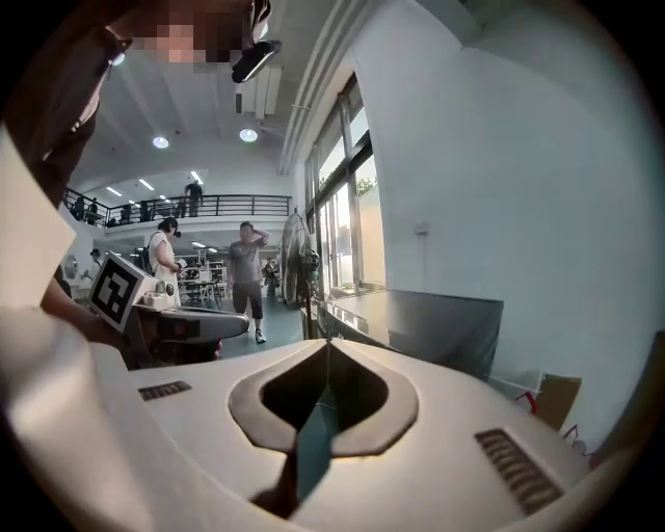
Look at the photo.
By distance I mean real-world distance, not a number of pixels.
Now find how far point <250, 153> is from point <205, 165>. 1.76 meters
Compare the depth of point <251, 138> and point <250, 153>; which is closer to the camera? Point <251, 138>
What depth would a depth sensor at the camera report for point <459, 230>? 0.74 meters
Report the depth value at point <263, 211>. 5.45 meters
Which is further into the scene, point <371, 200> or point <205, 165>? Point <205, 165>
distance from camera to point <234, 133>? 3.94 meters
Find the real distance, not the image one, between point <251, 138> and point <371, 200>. 4.72 meters
